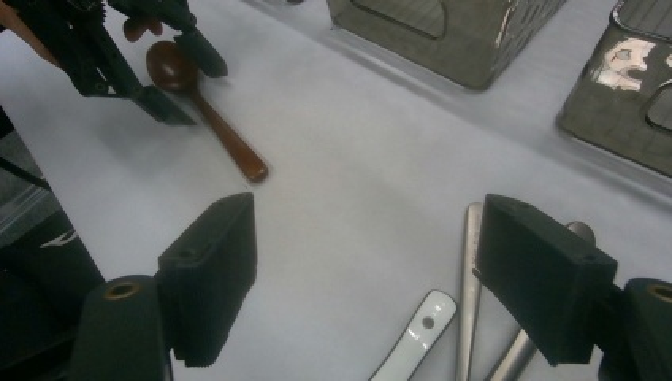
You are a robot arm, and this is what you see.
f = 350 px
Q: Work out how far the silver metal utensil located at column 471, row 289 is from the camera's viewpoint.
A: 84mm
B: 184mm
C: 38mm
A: B
